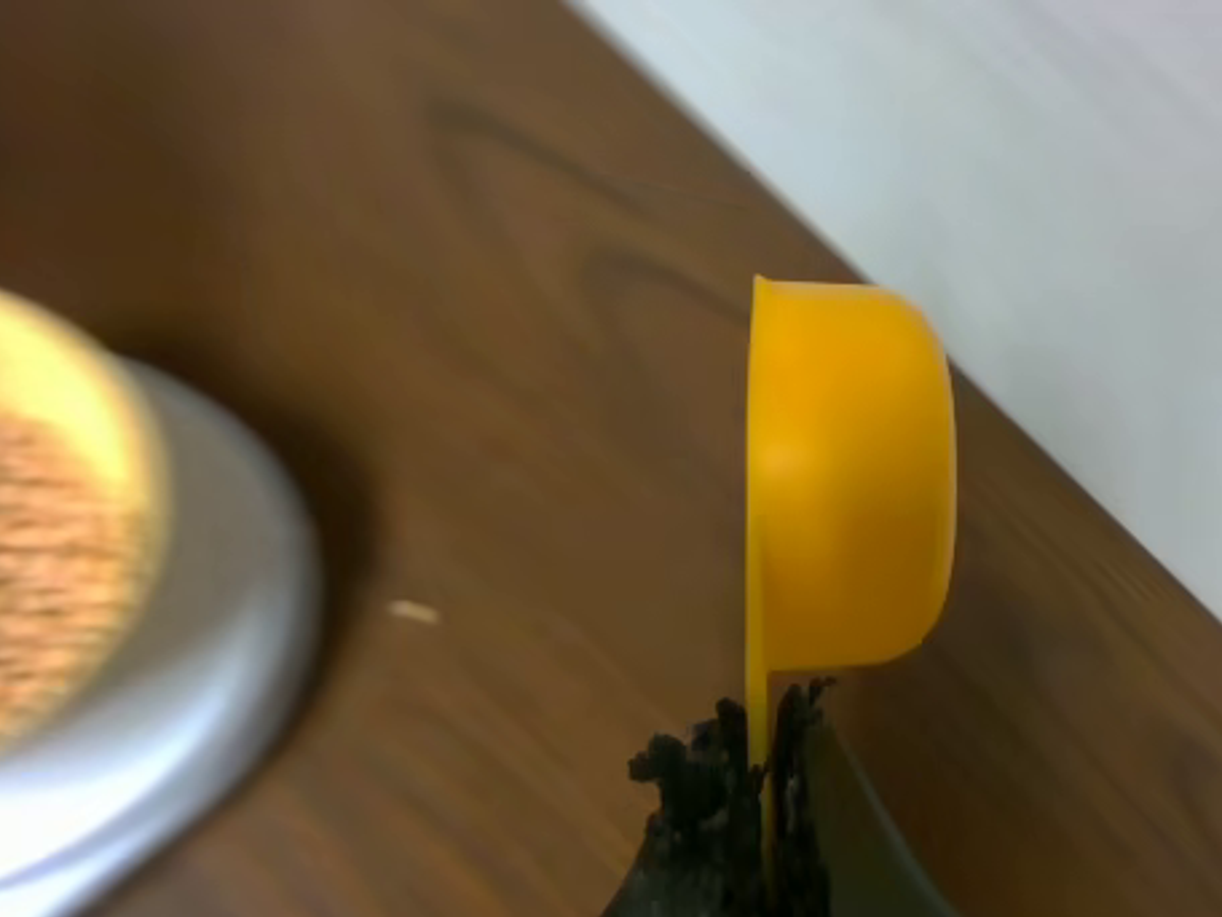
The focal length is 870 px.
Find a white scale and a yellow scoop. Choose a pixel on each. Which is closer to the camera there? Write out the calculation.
White scale: at (28, 832), depth: about 20.0 cm
Yellow scoop: at (848, 414), depth: about 10.4 cm
Comparison: 10.4 < 20.0
Closer: yellow scoop
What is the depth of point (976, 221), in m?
0.370
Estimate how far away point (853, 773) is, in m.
0.078
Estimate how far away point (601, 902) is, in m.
0.272
